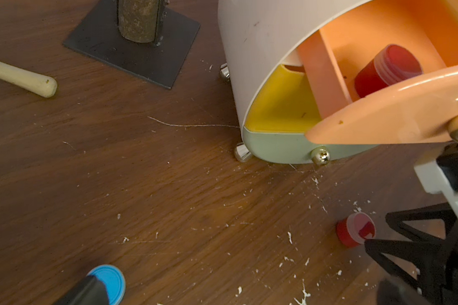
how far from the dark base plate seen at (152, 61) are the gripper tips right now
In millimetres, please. around 343 mm
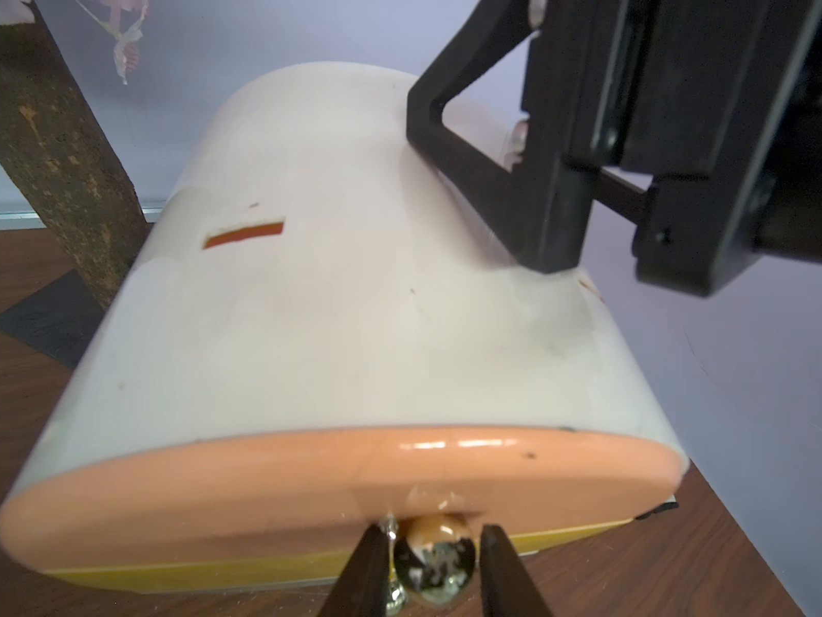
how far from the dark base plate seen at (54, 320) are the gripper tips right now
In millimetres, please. around 375 mm
